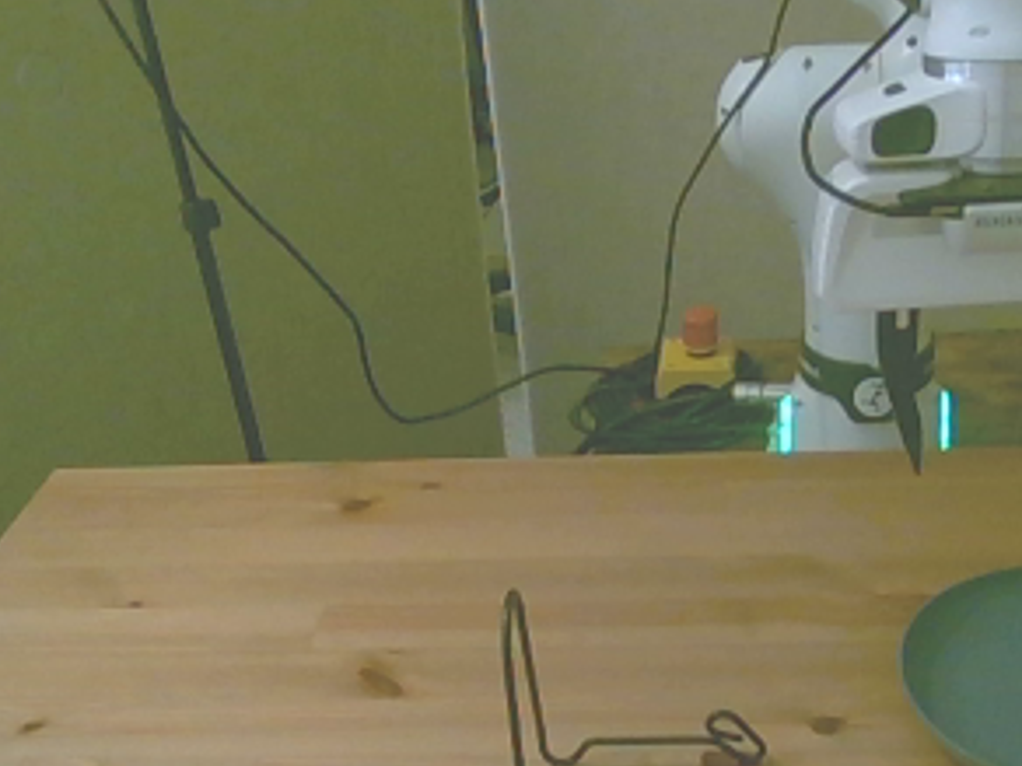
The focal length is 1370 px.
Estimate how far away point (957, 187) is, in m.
0.69
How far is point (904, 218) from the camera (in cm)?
69.6
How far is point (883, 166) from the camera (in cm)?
66.8
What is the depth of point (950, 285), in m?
0.71
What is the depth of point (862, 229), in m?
0.69
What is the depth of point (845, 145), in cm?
67.2
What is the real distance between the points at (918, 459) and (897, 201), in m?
0.15
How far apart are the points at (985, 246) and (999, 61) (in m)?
0.10
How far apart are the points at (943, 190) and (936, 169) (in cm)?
1.1
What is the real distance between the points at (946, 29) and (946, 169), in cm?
6.5
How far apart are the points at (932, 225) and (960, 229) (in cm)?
1.5
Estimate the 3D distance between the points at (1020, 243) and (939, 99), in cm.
8.8
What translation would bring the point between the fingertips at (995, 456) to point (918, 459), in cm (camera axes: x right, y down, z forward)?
-4.6, 0.3, -1.1
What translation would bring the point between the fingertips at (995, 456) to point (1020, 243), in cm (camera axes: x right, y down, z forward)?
-0.5, -10.4, -7.5
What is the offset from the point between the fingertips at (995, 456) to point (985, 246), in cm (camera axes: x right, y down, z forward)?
-2.3, -10.2, -7.4
